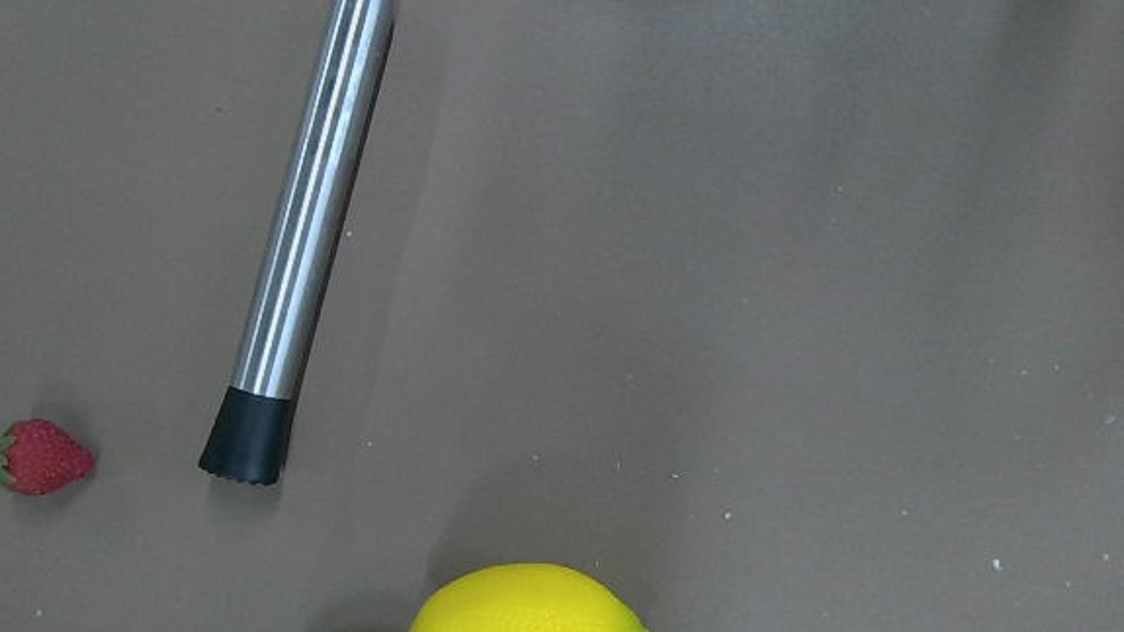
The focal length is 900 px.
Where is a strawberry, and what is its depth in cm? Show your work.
Position in the image: (40, 456)
Opposite edges: (44, 421), (44, 494)
Span in pixels = 494 - 421 = 73 px
Actual span ≈ 3.0 cm
Distance from the camera = focal length × actual span / span in pixels = 900 × 3.0 / 73 = 37.0 cm
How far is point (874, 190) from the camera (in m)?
0.340
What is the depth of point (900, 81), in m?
0.339
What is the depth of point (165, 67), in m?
0.391
